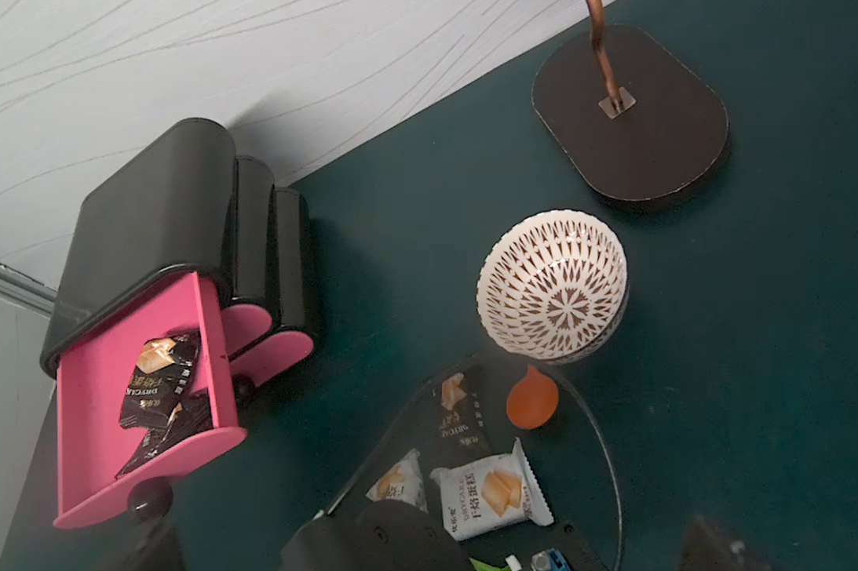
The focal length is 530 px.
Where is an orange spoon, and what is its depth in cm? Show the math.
Position in the image: (532, 398)
Endpoints: (515, 425), (549, 377)
Size in pixels = sqrt((549 - 515)**2 + (425 - 377)**2) = 59 px
Actual size ~ 4.3 cm
Distance from the camera = focal length * actual size / size in pixels = 530 * 4.3 / 59 = 38.6 cm
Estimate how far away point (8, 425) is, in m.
0.757
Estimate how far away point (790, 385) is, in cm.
33.4
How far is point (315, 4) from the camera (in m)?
0.557
